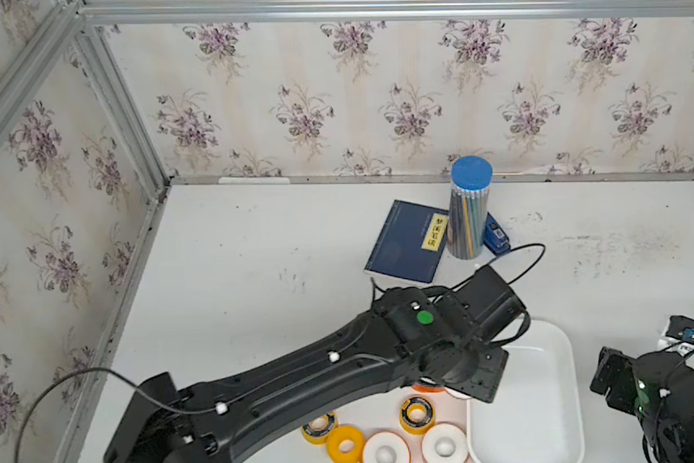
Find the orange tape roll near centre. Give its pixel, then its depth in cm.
(385, 456), 86.4 cm
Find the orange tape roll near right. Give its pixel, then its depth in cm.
(444, 443), 87.5 cm
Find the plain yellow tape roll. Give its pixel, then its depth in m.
(345, 444), 0.878 m
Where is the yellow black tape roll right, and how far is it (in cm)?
(417, 415), 90.4 cm
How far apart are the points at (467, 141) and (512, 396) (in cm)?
53.6
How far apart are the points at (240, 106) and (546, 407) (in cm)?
78.3
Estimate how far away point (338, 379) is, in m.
0.488
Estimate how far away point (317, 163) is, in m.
1.244
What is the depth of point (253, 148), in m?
1.218
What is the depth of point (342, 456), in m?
0.860
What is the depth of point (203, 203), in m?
1.195
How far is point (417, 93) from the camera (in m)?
1.130
